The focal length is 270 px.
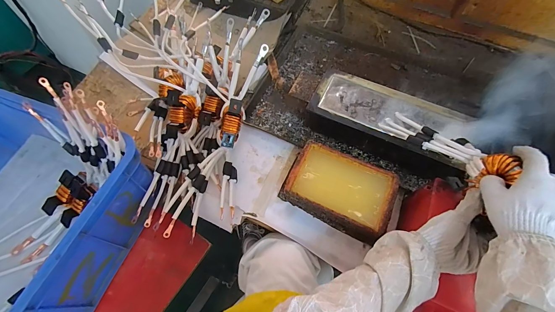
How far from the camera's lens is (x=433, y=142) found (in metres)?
0.487

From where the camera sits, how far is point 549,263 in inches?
10.73

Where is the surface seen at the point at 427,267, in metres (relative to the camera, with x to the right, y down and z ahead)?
(0.199, 0.149, 0.359)

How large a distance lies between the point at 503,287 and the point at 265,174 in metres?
0.429

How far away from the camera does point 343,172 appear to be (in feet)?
1.785

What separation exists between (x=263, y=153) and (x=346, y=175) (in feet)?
0.651

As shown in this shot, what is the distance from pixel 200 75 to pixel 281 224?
0.376 metres

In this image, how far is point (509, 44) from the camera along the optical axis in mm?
801

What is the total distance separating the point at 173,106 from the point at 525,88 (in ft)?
2.417

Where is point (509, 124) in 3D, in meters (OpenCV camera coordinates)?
(0.466, -0.063, 0.542)

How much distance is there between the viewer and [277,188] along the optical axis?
23.28 inches

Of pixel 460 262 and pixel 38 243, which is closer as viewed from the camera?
pixel 460 262

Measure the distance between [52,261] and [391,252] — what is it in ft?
1.648

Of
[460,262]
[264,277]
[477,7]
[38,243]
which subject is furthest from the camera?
[477,7]

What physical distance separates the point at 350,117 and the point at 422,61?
13.99 inches

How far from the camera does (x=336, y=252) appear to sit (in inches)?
20.59

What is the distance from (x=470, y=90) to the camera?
27.67 inches

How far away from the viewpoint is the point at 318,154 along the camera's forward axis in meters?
0.559

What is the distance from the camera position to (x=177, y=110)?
579 millimetres

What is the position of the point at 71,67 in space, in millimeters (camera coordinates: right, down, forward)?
(-1219, -527, 1596)

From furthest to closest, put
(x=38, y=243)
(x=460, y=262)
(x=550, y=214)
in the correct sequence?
(x=38, y=243) → (x=460, y=262) → (x=550, y=214)

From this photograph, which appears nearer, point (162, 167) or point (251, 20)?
point (162, 167)

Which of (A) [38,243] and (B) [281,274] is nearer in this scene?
(B) [281,274]
